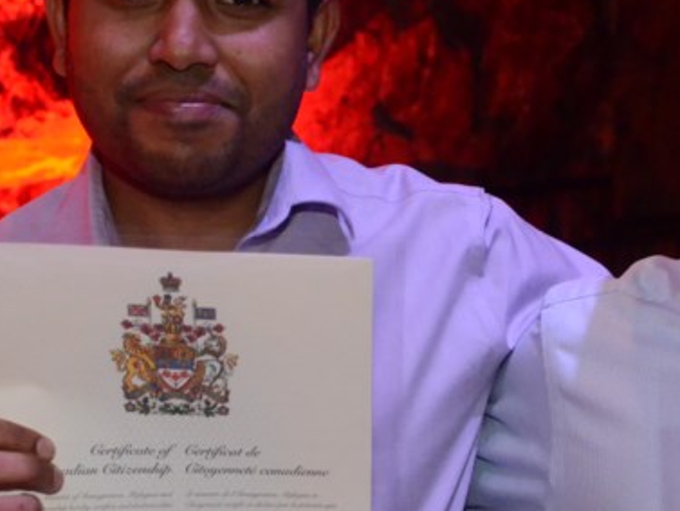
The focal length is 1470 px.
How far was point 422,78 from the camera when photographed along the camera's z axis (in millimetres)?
5915

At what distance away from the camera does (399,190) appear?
170 centimetres

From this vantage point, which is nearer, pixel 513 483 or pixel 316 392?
pixel 316 392

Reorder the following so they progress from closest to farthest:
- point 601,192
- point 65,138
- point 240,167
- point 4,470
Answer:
point 4,470
point 240,167
point 65,138
point 601,192

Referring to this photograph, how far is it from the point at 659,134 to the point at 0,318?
614 cm

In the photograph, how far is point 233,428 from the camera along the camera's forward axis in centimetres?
121

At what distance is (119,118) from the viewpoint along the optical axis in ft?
4.83

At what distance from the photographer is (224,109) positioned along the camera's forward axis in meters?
1.46

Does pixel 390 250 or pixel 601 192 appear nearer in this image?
pixel 390 250

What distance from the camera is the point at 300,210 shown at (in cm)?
161

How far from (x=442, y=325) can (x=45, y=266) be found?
514 mm

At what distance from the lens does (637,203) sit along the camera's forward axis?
696cm

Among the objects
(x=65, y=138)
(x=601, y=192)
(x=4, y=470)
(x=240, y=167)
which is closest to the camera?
(x=4, y=470)

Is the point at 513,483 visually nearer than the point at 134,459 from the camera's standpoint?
No

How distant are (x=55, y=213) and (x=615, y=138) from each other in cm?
555

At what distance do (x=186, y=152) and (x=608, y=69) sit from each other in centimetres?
566

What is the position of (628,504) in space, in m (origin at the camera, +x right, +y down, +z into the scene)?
(0.27, 0.24, 1.36)

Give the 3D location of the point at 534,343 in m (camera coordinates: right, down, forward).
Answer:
(0.20, 0.09, 1.54)

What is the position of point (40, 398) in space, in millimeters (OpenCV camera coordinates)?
(-237, 114, 1204)

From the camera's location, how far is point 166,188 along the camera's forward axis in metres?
1.50

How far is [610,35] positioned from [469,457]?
5.62 metres

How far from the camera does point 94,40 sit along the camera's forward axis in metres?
1.48

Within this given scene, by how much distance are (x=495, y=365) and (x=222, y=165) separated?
360 mm
